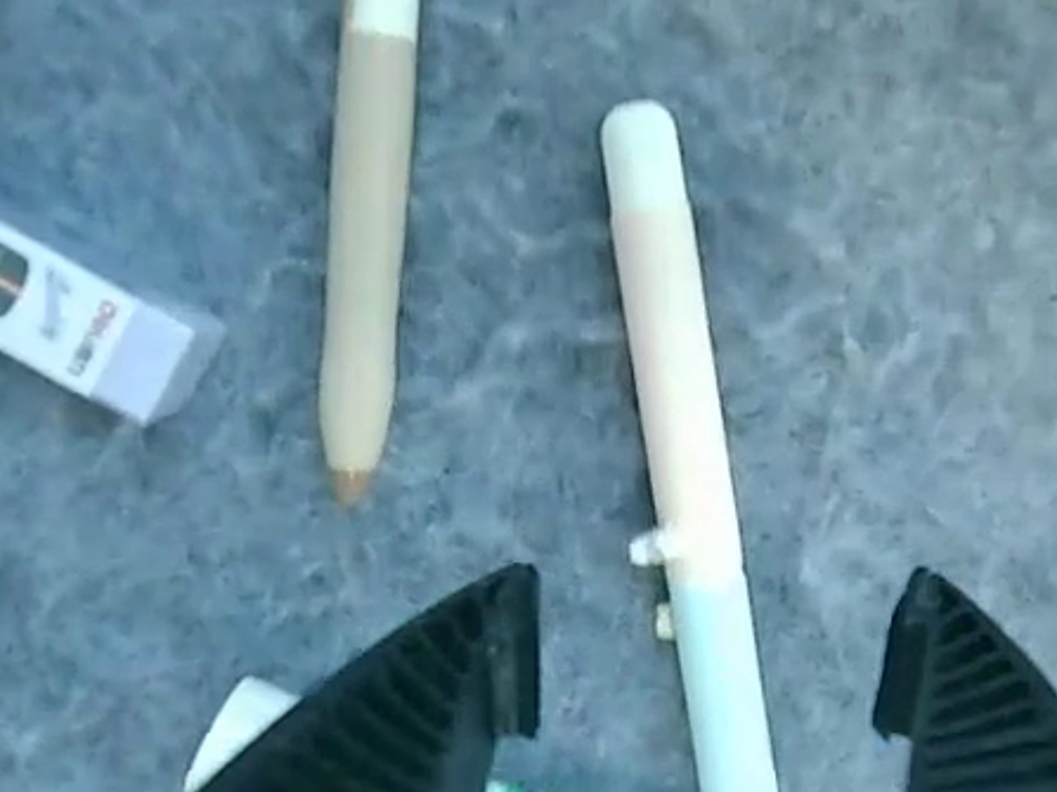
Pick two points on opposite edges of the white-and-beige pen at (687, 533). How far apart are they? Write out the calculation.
True span ≈ 1.6 cm
Edge pixels: (632, 542), (738, 526)
Span in pixels = sqrt((738 - 632)^2 + (542 - 526)^2) = 107 px
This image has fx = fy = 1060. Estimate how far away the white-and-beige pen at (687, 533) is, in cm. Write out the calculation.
Distance = focal length * true span / span in pixels = 1060 * 1.6 / 107 = 15.9 cm
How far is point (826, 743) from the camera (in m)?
0.174
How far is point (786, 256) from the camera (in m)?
0.167
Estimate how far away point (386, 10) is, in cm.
15.3
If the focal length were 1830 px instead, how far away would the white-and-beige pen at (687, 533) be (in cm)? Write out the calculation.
Distance = focal length * true span / span in pixels = 1830 * 1.6 / 107 = 27.4 cm
